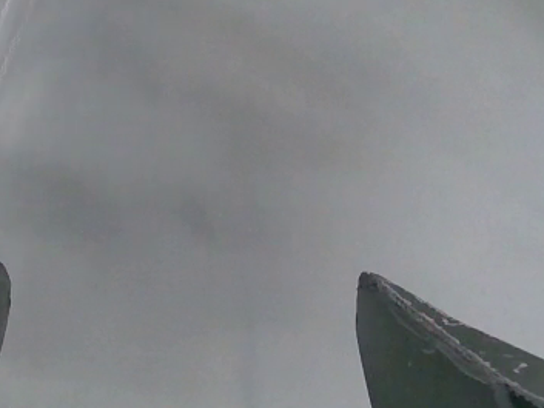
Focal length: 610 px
distance camera the point at (97, 194)
In millimeters, please.
Answer: 208
Relative to the camera, is the point at (210, 293) nearer than the point at (478, 210)? (yes/no)
Answer: yes
Compute the depth of the point at (79, 299) in camera coordinates. In millimeters, please.
Answer: 219
farther from camera: the point at (119, 193) or the point at (362, 310)?
Answer: point at (119, 193)
How far is the point at (478, 210) from the point at (79, 299)? In millimeters, please.
Answer: 174
